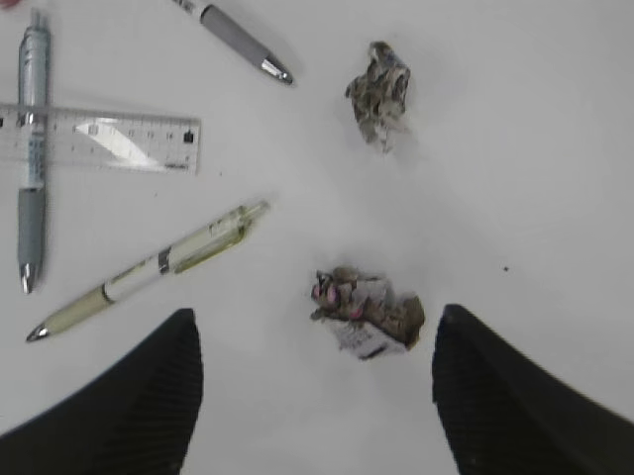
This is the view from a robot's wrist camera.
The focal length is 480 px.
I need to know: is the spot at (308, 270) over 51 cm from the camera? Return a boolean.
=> false
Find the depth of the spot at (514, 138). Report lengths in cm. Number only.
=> 23.8
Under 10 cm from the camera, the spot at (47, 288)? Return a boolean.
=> false
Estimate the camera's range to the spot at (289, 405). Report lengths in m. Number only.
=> 0.257
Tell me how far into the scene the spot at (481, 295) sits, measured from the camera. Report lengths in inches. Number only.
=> 9.6
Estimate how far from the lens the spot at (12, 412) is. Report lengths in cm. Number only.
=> 27.7
